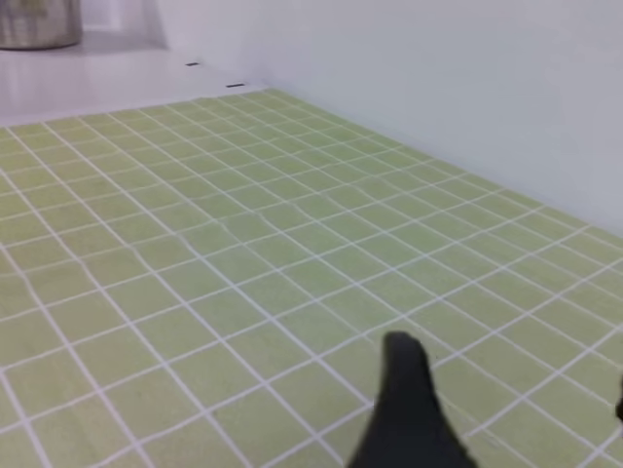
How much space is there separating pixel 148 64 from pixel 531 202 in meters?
0.698

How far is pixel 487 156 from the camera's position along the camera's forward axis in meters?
0.647

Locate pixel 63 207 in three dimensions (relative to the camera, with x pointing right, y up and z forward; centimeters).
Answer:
(-20.2, 3.7, 50.8)

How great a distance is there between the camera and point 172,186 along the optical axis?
0.564m

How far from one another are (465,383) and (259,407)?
12.4cm

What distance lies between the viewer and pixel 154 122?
2.368 ft

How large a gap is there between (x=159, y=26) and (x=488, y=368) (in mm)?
996

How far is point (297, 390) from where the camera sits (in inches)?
13.27

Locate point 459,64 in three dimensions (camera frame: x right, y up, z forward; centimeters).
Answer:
(17.1, 20.1, 64.4)

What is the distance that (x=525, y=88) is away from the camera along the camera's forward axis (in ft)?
1.945

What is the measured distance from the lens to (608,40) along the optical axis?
519 mm

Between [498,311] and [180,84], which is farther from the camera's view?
[180,84]

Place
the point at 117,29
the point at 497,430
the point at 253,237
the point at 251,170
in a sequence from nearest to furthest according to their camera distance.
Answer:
the point at 497,430
the point at 253,237
the point at 251,170
the point at 117,29

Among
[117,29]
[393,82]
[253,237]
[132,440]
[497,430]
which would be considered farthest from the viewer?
[117,29]

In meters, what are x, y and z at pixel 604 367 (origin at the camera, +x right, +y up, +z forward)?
(0.192, -0.074, 0.378)

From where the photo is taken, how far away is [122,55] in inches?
42.02

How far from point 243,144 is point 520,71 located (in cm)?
30.1

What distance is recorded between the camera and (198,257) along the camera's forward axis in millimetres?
454

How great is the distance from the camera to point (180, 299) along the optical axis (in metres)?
0.404

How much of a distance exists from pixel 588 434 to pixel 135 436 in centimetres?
24.2

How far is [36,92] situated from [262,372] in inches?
24.62

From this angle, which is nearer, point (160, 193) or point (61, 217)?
point (61, 217)

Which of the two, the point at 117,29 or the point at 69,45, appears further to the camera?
the point at 117,29
